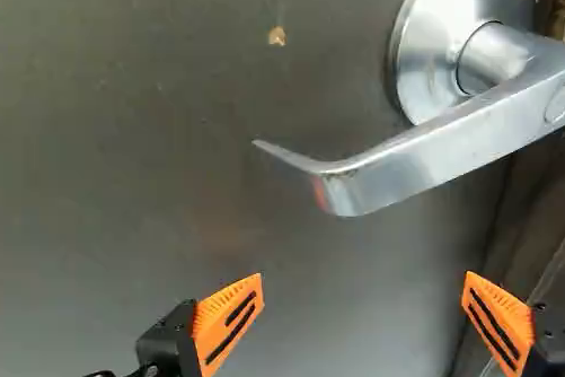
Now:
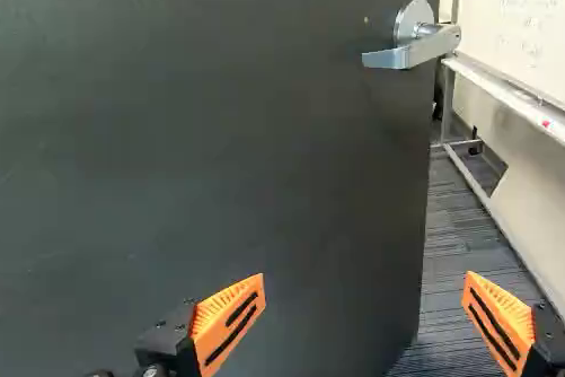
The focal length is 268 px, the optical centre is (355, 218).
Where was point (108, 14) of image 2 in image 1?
out of view
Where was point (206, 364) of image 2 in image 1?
on the gripper
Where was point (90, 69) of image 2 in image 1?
out of view
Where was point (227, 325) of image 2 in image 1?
on the gripper
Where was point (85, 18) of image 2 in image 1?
out of view
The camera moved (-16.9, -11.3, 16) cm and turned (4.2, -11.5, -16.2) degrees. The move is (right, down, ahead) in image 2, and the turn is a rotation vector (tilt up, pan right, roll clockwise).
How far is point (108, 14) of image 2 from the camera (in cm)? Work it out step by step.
Same point in image 1: out of view, so can't triangulate
Depth ≈ 17.2 cm
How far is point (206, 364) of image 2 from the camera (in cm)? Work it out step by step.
Same point in image 1: it moves with the camera, so can't triangulate
Depth ≈ 12.6 cm
